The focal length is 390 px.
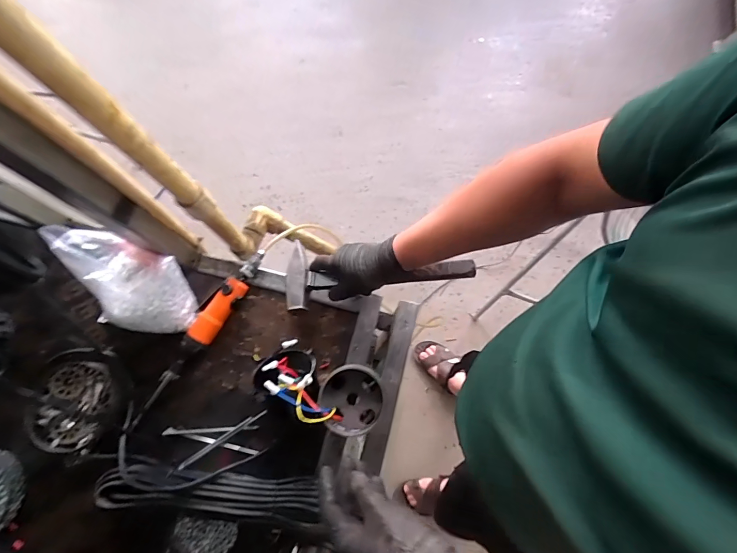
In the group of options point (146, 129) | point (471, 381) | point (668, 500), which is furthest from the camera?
point (146, 129)

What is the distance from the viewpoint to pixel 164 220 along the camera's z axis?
23.02 inches

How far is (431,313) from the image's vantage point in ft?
4.913

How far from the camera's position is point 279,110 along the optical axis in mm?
1820

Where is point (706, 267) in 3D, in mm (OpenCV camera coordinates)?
(195, -5, 225)

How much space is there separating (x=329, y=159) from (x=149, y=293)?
1270 mm

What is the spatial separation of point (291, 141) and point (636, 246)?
166.5 cm

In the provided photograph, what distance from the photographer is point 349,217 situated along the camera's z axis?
1.585m

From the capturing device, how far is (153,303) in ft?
1.952

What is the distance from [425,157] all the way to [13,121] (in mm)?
1529

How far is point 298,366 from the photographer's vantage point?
0.618 m

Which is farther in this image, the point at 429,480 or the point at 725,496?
the point at 429,480

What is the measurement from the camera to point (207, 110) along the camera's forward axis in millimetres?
1700

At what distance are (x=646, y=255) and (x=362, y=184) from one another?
4.918 ft

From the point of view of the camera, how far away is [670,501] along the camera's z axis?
0.224 m

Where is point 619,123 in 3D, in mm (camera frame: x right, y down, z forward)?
(225, -137, 351)

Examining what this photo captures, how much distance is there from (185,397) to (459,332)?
1.059m

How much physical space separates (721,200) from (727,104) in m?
0.066

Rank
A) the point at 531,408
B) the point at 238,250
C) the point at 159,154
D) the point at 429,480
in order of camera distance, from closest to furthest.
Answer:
the point at 531,408
the point at 159,154
the point at 238,250
the point at 429,480

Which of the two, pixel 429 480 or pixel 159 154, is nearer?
pixel 159 154

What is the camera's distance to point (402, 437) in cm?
139.9

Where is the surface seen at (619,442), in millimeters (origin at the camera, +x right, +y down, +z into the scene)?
(167, 110, 260)

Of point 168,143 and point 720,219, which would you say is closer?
point 720,219
